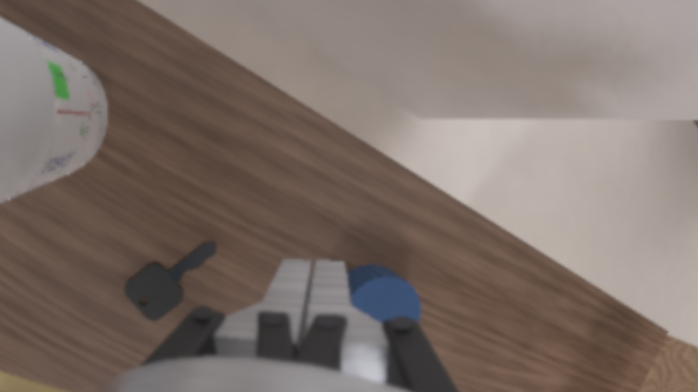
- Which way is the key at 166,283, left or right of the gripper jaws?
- left
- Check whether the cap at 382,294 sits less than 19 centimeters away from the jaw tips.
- yes
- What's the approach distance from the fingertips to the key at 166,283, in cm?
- 5.6 centimeters
